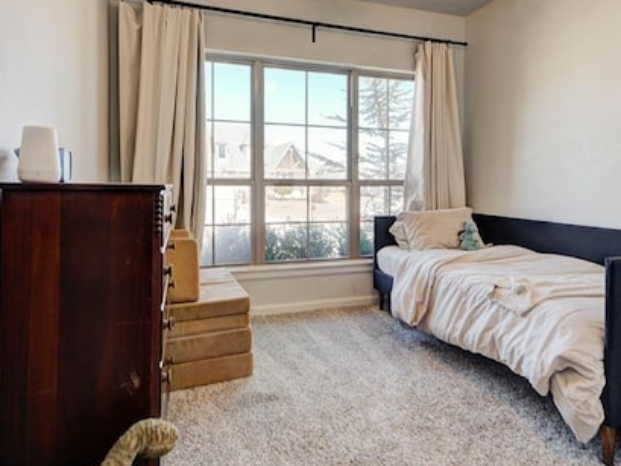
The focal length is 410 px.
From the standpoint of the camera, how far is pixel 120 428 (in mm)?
1259

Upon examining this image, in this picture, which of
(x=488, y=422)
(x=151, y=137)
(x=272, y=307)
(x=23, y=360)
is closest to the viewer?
(x=23, y=360)

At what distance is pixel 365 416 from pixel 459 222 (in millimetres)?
2027

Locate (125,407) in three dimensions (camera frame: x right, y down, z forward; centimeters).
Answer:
(-54, 50, 125)

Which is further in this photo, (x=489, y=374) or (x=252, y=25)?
(x=252, y=25)

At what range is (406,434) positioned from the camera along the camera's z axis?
188 cm

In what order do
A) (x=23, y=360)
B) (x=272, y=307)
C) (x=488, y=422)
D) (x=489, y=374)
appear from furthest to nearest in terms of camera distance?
(x=272, y=307)
(x=489, y=374)
(x=488, y=422)
(x=23, y=360)

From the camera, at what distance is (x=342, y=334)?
3007mm

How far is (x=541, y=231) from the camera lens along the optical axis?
124 inches

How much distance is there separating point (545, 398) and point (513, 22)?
113 inches

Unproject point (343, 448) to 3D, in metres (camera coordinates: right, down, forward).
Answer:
(0.14, 0.88, 1.78)

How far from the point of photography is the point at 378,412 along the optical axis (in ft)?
6.72

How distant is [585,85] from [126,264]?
3101mm

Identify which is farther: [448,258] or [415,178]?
[415,178]

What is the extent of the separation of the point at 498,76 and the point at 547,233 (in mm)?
1433

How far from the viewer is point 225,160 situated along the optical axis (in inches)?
131

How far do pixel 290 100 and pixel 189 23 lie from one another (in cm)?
100

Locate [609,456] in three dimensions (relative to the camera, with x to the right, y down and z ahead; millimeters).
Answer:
(1172, 865, 1688)

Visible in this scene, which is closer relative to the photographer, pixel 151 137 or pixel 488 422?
pixel 488 422

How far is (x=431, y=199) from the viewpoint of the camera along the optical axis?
367cm

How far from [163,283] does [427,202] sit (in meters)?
2.79

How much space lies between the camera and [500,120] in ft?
11.6

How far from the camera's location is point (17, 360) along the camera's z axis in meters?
1.17
